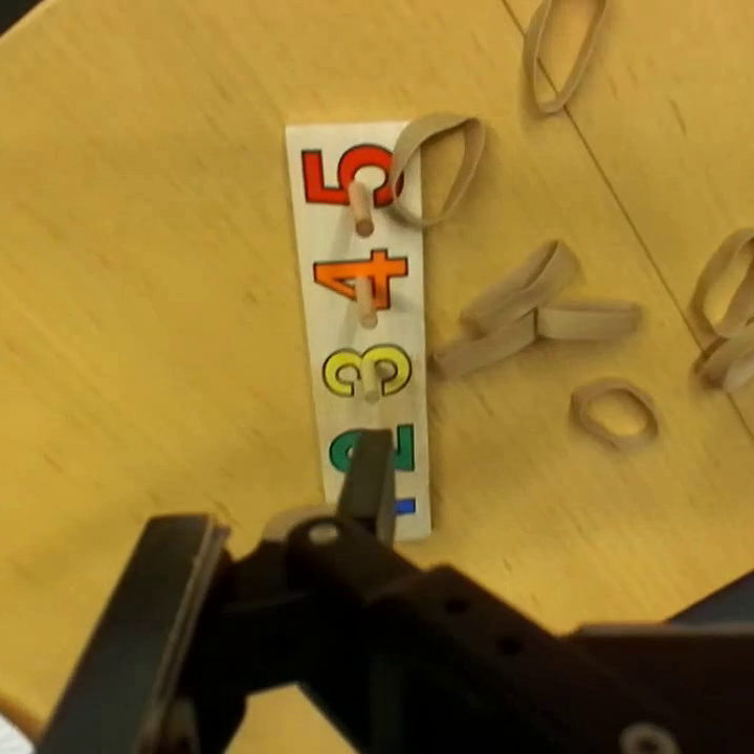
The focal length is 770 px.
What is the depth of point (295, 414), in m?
0.374
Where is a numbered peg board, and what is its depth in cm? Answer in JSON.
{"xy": [337, 153], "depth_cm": 30.8}
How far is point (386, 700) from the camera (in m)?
0.100
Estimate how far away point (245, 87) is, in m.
0.302
